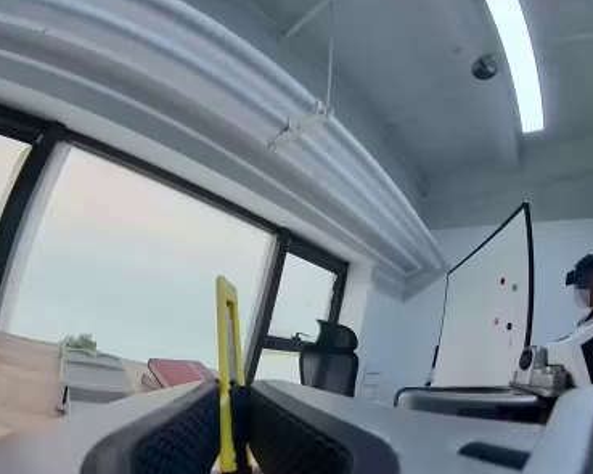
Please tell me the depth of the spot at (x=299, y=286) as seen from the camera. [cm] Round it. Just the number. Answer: 204
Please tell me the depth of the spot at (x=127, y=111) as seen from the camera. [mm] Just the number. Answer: 912
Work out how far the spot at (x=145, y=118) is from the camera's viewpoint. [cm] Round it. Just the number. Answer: 97
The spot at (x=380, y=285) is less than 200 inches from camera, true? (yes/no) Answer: yes
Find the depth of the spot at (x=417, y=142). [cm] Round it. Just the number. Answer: 274
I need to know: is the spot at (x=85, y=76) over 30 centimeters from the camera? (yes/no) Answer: yes
